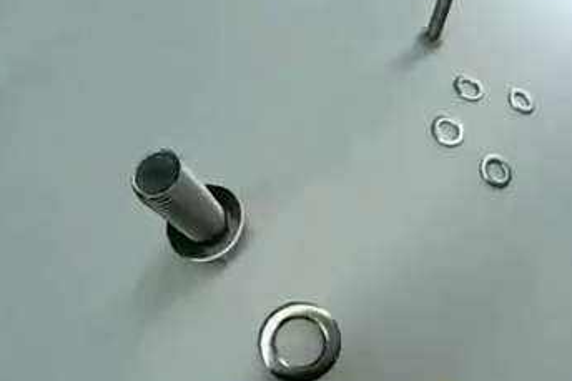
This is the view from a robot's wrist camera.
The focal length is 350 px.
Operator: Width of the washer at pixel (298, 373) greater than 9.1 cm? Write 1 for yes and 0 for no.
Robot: 0
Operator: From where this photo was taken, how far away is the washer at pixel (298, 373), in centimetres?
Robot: 15.0 cm
